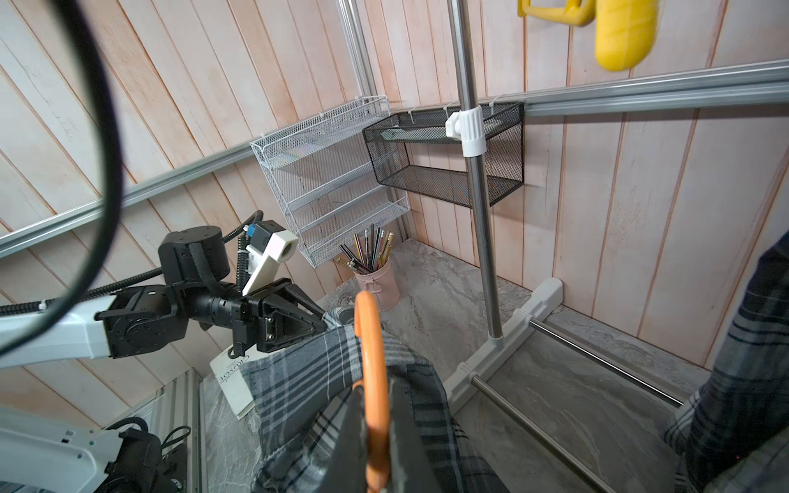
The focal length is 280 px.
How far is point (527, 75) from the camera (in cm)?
46.7
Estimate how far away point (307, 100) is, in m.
0.73
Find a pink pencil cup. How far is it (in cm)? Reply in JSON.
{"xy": [378, 282], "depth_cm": 67.2}
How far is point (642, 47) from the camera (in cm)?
9.1
